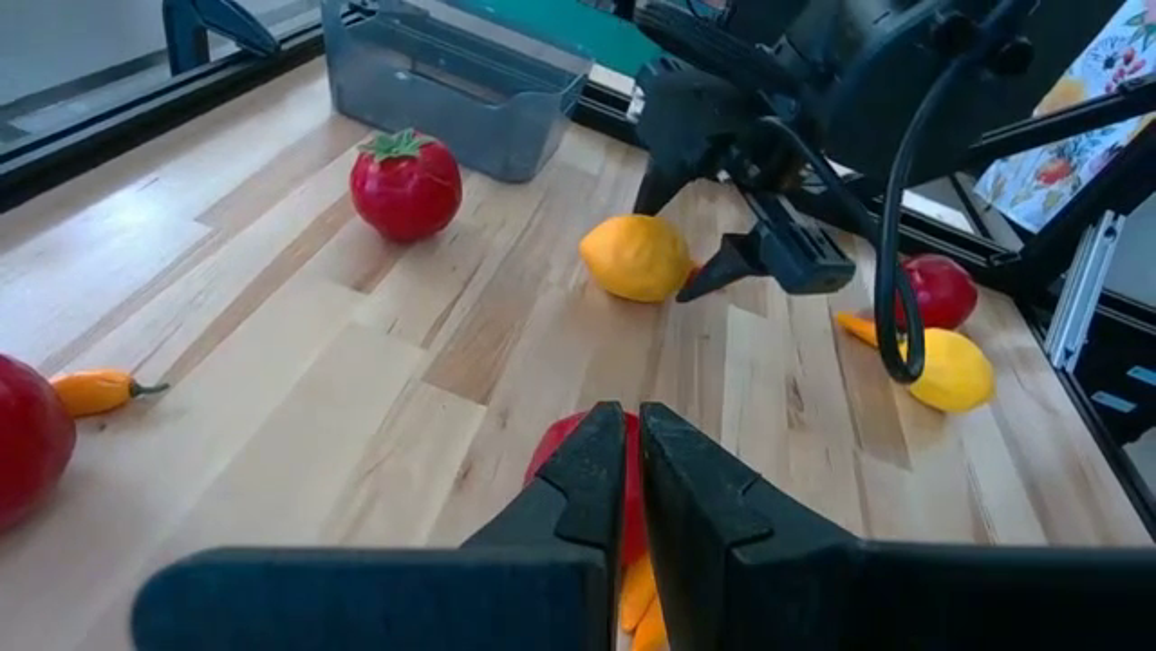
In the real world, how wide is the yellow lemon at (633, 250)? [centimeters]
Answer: It measures about 7.1 cm.
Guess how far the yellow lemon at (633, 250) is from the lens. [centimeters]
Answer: Its depth is about 37.5 cm.
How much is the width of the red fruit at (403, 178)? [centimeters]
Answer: That'd be about 6.5 cm.
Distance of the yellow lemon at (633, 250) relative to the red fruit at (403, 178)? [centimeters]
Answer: My estimate is 14.6 cm.
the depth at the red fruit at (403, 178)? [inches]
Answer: It's roughly 13.5 in from the lens.
